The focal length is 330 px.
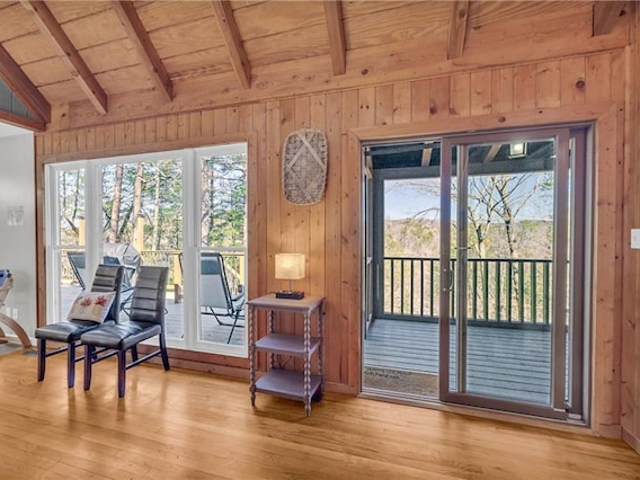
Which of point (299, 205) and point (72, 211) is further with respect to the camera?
point (72, 211)

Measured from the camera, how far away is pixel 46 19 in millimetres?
2753

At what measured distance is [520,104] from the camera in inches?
94.1

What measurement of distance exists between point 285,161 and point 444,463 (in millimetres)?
2420

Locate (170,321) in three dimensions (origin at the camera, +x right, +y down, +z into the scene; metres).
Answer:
(-1.73, 0.94, 3.77)

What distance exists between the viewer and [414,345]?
4.05 meters

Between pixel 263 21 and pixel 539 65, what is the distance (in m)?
2.07

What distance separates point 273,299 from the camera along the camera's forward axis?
8.81 feet

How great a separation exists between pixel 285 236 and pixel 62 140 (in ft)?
9.90

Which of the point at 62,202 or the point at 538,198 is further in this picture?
the point at 62,202

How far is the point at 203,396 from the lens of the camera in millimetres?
2701

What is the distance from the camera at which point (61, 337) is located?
2.77 m

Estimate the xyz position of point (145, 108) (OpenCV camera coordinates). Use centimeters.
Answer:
(-179, -135, 335)

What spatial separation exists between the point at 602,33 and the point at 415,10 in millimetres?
1211

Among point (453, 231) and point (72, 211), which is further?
point (72, 211)

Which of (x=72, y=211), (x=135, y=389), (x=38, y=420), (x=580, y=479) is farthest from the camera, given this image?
(x=72, y=211)

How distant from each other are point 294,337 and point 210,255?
125 centimetres

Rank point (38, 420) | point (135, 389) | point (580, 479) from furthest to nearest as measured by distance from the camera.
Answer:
point (135, 389) → point (38, 420) → point (580, 479)

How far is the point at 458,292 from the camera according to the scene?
2.63 meters

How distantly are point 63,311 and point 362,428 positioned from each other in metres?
3.84

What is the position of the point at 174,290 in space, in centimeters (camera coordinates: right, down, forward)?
(-162, 56, 362)

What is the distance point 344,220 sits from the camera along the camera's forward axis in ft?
9.05

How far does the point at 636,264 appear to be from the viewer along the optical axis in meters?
2.15
